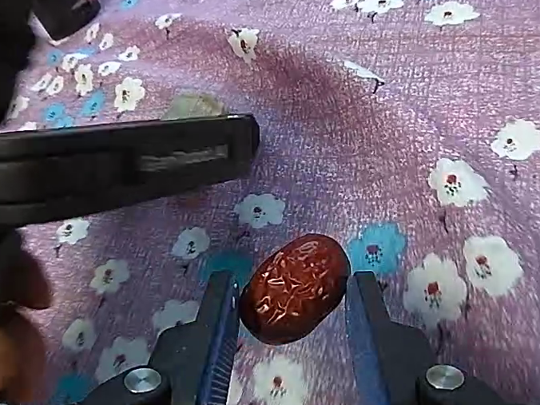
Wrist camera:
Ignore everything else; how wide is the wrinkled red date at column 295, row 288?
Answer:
about 2 cm
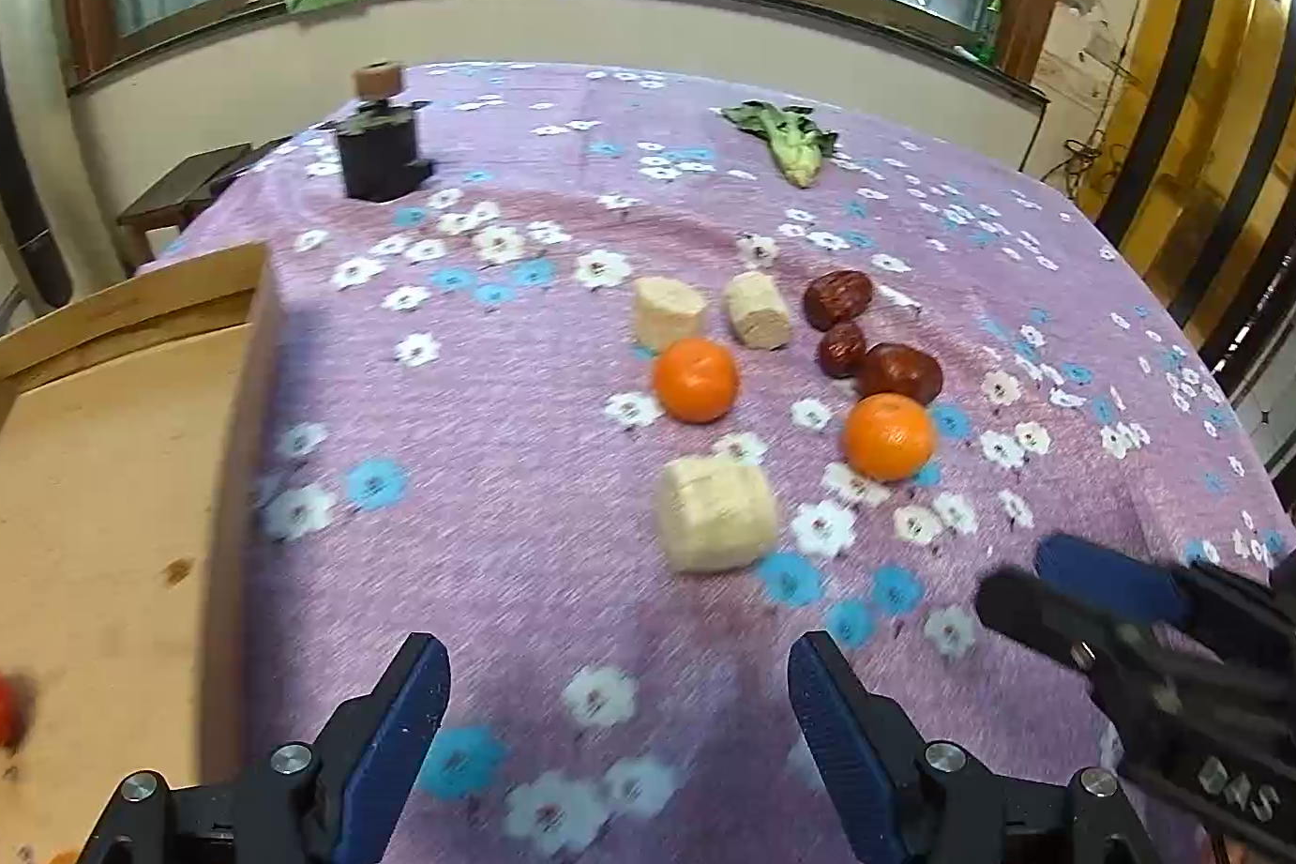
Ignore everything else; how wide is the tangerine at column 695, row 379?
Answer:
about 3 cm
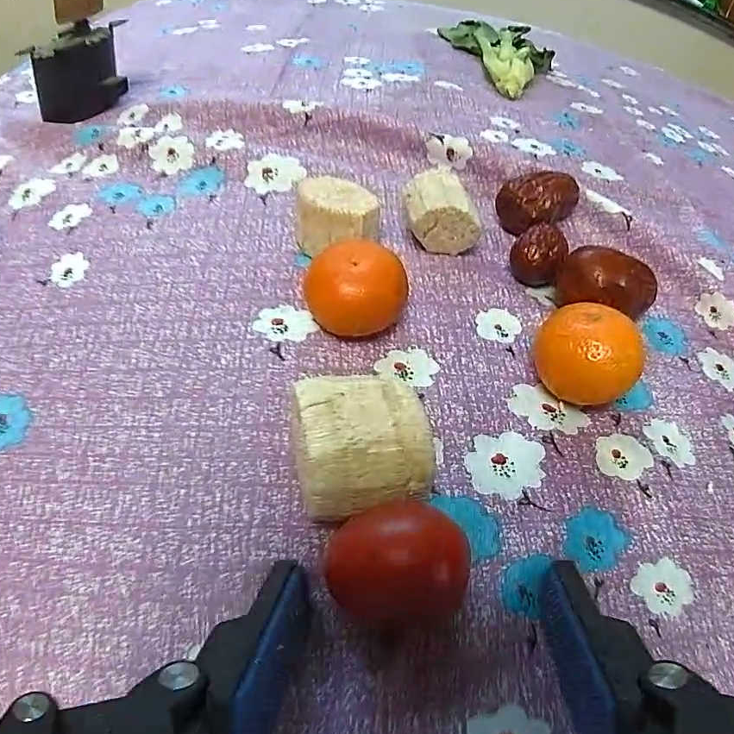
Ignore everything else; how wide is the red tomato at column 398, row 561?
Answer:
about 3 cm
